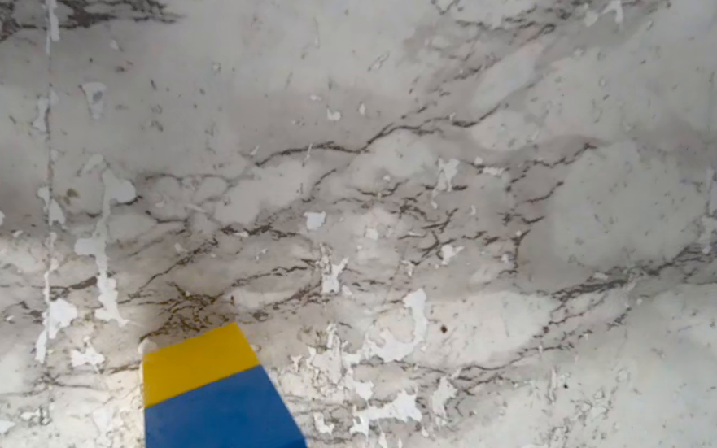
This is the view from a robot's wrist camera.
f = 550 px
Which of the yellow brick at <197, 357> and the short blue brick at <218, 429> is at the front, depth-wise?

the short blue brick

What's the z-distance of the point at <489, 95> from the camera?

20.2 centimeters

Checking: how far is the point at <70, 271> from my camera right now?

15.2 centimeters

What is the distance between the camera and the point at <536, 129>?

21.1 centimeters

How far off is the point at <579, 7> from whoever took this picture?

21.1 centimeters

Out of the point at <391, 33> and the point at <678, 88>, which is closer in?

the point at <391, 33>

